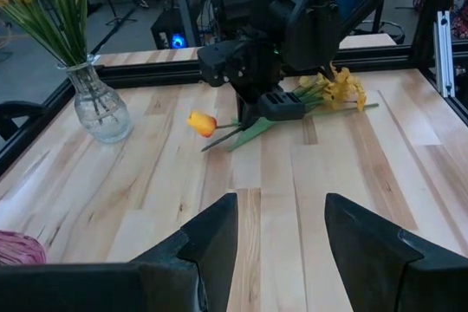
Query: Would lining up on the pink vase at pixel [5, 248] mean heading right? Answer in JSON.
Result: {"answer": false}
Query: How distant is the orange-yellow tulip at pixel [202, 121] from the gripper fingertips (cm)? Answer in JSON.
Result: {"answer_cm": 31.7}
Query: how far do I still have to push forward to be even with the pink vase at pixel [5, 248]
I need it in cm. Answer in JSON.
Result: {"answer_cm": 12.2}
